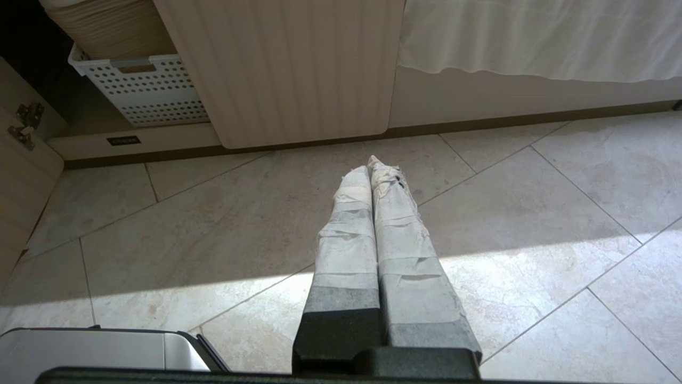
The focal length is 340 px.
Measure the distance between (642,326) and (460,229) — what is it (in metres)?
0.377

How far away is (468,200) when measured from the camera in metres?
0.795

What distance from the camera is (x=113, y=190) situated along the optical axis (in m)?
0.844

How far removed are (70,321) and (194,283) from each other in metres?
0.253

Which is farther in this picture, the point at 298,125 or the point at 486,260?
the point at 298,125

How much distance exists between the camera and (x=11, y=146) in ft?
2.287

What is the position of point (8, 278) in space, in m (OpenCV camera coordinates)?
(-0.680, 0.174, 0.691)

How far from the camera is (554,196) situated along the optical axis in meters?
0.794

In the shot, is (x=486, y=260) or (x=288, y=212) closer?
(x=486, y=260)

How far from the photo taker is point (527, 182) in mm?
818

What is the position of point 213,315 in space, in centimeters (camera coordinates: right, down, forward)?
(-25.3, 24.3, 67.6)

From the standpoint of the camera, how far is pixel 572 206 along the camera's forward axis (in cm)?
77.9

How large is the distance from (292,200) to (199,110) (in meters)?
0.316

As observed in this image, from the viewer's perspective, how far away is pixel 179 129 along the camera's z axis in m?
0.804

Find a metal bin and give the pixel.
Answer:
(101, 350)

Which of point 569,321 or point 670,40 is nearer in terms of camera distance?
point 569,321

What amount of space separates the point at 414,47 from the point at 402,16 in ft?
0.252

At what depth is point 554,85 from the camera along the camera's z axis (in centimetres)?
78.9
